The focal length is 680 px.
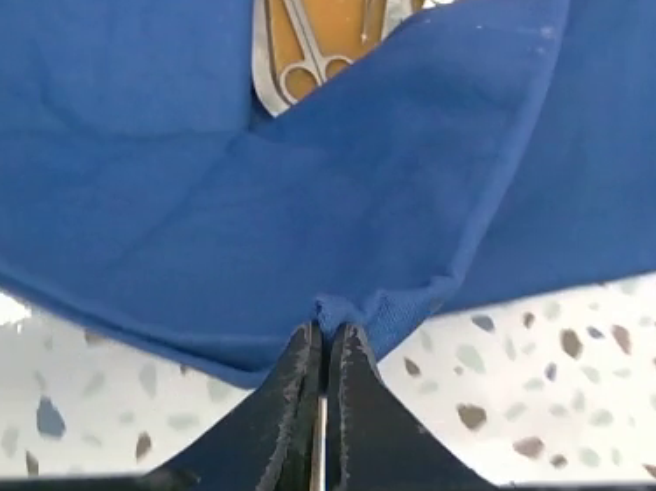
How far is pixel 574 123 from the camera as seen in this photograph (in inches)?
18.45

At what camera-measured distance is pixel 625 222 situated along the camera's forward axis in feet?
1.510

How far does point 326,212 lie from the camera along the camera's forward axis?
0.384 meters

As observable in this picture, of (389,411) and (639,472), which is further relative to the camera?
(639,472)

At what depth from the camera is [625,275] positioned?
457 mm

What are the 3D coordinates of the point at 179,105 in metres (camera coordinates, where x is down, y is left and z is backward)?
(-0.082, 0.087, -0.403)

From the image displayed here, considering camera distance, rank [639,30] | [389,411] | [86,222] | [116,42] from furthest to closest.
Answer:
1. [639,30]
2. [116,42]
3. [86,222]
4. [389,411]

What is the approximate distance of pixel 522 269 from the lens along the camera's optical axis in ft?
1.429

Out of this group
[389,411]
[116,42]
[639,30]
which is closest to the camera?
[389,411]

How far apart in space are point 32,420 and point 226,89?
0.210 m

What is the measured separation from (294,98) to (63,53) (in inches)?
5.27

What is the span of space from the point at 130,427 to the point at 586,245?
30.6 centimetres

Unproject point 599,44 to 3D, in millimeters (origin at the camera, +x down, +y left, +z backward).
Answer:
(-150, -202, -489)

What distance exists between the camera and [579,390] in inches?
17.35

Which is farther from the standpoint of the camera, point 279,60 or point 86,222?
point 279,60

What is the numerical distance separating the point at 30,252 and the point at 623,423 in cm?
37.7

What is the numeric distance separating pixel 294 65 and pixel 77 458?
0.833ft

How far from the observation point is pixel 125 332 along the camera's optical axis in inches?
14.01

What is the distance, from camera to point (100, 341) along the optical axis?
0.377 m

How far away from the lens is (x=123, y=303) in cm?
36.0

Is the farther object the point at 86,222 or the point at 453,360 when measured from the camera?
the point at 453,360

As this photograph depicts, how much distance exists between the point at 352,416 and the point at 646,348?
42.6 cm

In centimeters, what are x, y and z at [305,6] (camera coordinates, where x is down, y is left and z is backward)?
(-15.4, 1.4, -43.4)
